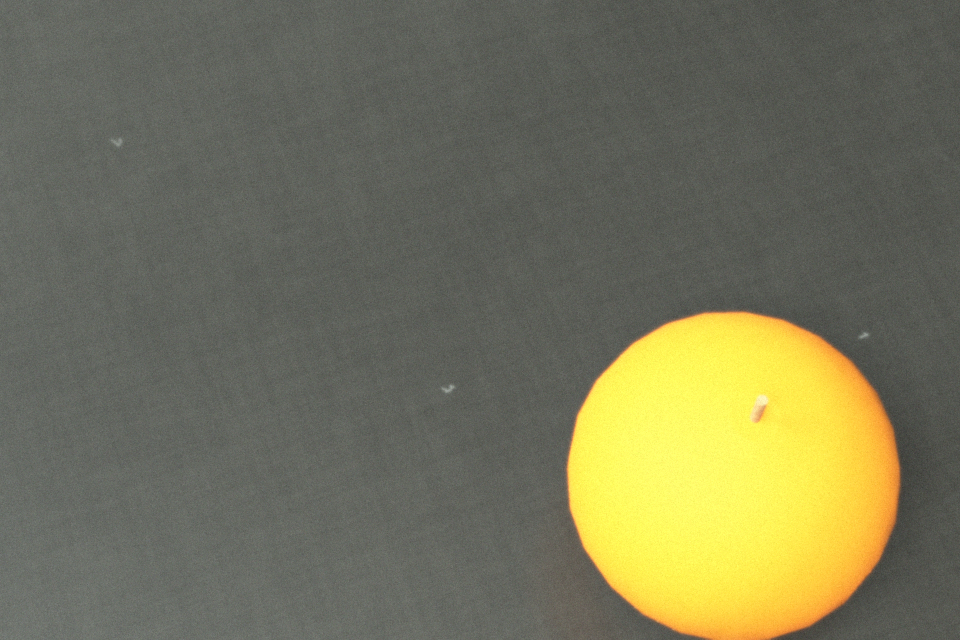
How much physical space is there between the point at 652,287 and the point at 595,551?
10.0 centimetres

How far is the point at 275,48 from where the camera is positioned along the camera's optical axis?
20.50 inches

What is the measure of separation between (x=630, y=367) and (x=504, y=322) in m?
0.078

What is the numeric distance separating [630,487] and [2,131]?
0.740 ft

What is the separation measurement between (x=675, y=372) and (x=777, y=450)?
30mm

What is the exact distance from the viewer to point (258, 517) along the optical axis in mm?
457

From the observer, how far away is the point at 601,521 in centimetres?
40.4

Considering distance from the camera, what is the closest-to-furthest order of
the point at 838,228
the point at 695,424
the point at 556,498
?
the point at 695,424, the point at 556,498, the point at 838,228

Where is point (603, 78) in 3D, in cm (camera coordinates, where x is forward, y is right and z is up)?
(51.8, 3.7, 7.2)

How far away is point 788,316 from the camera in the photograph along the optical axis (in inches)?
19.07

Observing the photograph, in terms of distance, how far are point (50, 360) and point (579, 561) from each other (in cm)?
15.4

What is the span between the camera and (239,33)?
523 mm

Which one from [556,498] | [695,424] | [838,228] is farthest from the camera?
[838,228]

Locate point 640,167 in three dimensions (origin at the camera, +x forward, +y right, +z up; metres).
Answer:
(0.505, 0.046, 0.044)

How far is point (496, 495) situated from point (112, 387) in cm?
10.8

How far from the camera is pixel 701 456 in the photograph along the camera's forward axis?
1.278ft

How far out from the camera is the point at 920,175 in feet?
1.656

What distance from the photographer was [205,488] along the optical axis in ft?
1.510

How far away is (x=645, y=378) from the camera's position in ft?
1.327

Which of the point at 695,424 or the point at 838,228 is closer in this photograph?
the point at 695,424

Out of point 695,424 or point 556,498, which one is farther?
point 556,498

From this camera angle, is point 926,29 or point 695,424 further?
point 926,29

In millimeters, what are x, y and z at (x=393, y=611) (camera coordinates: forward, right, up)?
(447, -22, -75)
